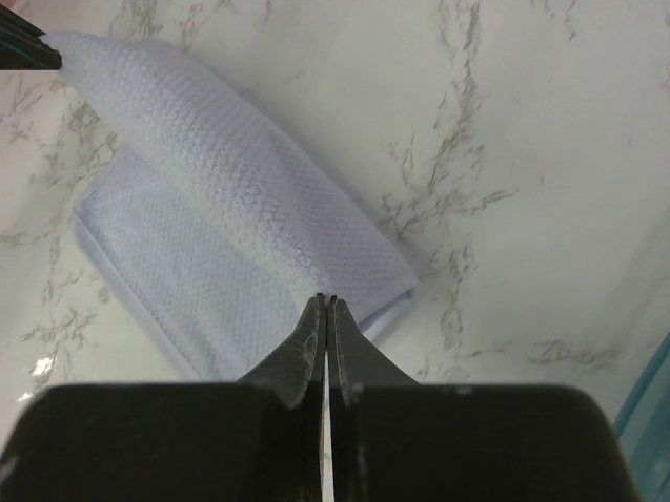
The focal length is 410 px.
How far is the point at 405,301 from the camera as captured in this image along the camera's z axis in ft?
0.743

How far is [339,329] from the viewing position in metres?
0.111

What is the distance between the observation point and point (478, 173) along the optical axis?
22.2 cm

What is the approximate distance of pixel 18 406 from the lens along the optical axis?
0.325 m

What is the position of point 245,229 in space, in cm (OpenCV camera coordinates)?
(-4.2, -1.0, 19.1)

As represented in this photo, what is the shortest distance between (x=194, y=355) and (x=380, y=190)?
16.3cm

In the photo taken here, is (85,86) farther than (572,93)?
Yes

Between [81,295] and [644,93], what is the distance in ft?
1.250

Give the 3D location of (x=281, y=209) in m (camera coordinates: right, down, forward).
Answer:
(-0.025, -0.019, 0.190)

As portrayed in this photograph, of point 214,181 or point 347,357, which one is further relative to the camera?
point 214,181

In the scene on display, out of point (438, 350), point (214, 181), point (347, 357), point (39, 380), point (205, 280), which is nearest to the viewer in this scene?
point (347, 357)

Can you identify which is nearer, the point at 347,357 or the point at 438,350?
the point at 347,357

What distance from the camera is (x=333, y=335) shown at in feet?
0.352

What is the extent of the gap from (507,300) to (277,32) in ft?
0.740

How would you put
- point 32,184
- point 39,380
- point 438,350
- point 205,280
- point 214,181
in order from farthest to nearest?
1. point 32,184
2. point 39,380
3. point 205,280
4. point 438,350
5. point 214,181

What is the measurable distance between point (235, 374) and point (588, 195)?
0.736 feet

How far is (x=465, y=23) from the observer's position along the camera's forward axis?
0.765 feet

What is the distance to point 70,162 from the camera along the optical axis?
333 millimetres

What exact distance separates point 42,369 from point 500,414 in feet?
1.266

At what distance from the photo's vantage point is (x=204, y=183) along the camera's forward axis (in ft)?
0.652

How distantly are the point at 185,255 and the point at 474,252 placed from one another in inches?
7.43

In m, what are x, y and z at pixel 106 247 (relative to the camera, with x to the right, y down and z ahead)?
(-0.173, -0.003, 0.310)

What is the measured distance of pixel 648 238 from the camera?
0.631 feet
